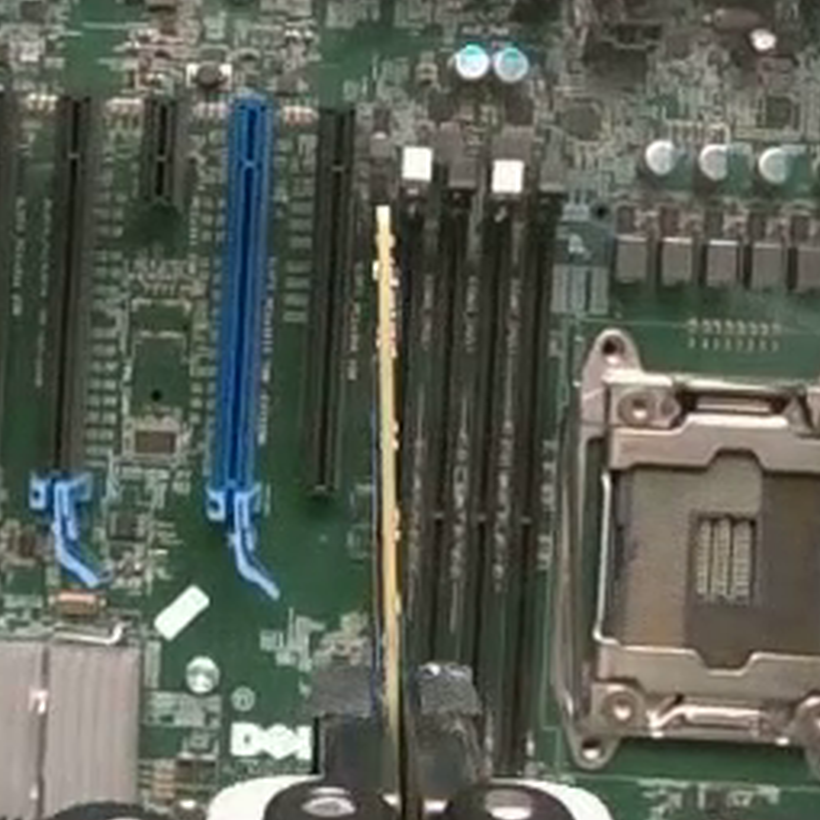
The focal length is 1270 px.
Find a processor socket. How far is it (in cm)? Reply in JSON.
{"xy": [721, 538], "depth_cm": 29.5}
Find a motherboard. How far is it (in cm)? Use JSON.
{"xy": [709, 184], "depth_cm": 29.9}
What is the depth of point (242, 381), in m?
0.292
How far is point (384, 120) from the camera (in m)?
0.302
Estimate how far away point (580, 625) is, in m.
0.295
